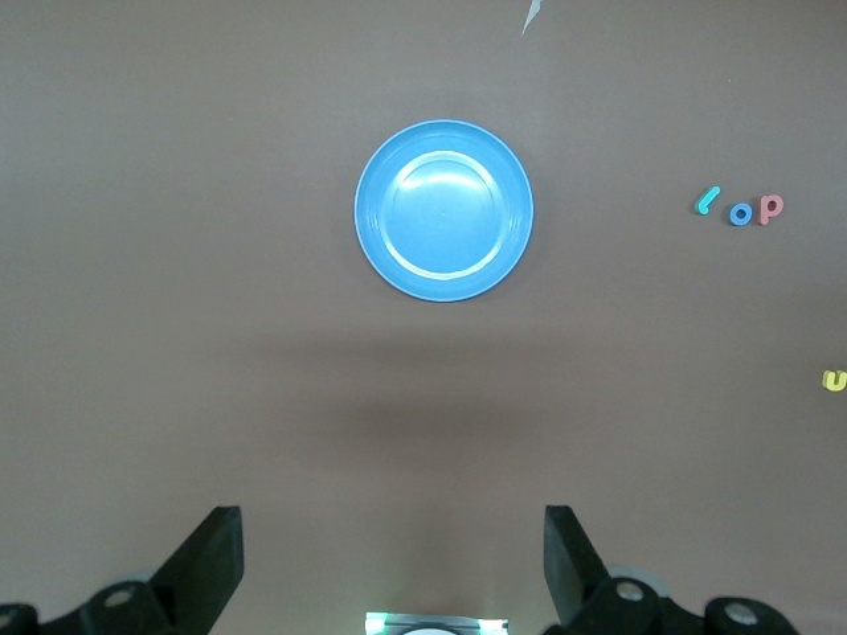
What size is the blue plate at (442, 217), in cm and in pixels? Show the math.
Physical span ≈ 19.7 cm
Opposite edges: (444, 121), (444, 300)
Span in pixels = 300 - 121 = 179 px
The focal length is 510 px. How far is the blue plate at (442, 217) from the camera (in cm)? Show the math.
Distance = focal length * physical span / span in pixels = 510 * 19.7 / 179 = 56.1 cm
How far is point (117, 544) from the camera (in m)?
0.680
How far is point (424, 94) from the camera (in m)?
0.567
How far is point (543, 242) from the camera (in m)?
0.597
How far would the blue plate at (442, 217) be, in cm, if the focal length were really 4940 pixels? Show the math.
Distance = focal length * physical span / span in pixels = 4940 * 19.7 / 179 = 543.7 cm
